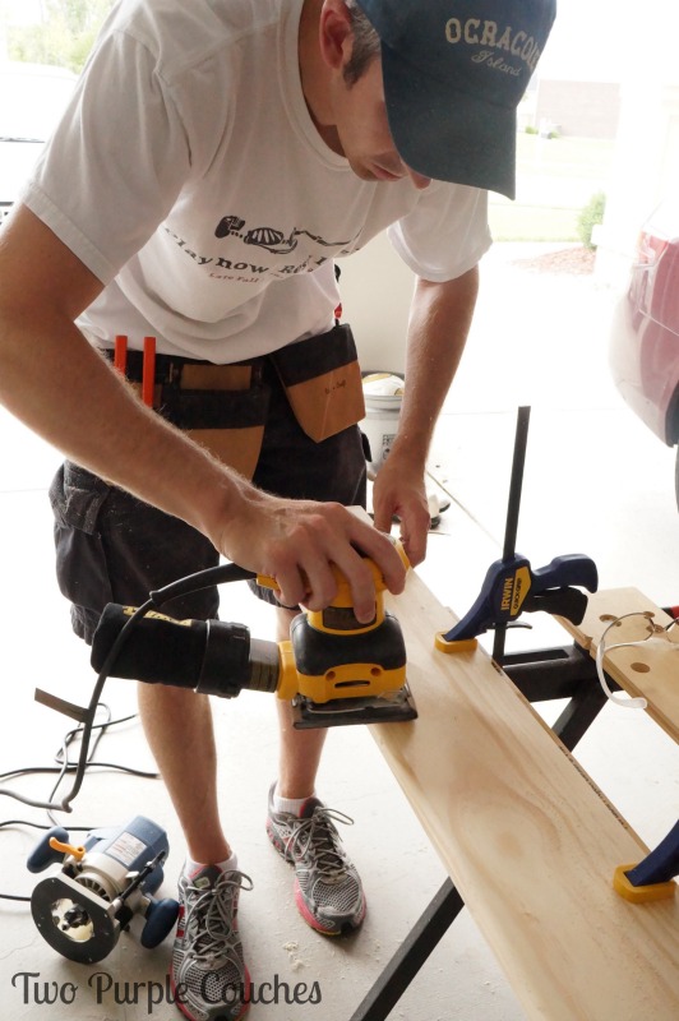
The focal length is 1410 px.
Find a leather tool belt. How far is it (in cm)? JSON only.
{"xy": [246, 393], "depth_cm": 162.7}
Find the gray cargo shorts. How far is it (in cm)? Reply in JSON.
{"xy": [170, 545], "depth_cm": 160.3}
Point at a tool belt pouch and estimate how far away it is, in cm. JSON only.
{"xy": [323, 382], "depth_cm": 168.6}
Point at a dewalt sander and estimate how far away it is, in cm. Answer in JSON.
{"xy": [289, 668], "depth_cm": 135.8}
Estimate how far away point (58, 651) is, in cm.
231.8
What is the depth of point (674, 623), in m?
1.623
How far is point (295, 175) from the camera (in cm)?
146.3
